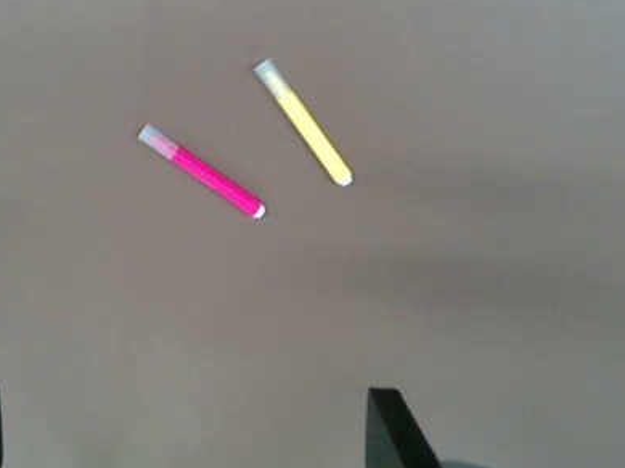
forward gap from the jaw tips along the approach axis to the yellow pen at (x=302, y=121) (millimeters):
387
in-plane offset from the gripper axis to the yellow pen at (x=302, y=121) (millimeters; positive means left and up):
[-77, 63]
